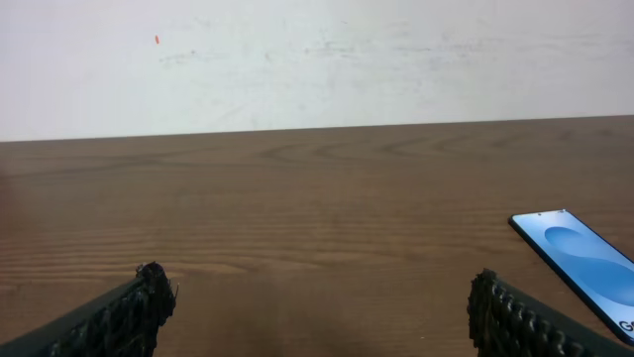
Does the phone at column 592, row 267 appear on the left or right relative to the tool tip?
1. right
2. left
1.
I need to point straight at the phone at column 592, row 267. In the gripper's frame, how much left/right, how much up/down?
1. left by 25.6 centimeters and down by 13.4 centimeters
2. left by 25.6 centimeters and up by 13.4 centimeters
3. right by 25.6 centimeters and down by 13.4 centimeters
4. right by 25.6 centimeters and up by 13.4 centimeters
3.
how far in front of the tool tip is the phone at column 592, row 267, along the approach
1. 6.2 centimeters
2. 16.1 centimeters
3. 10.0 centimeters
2.
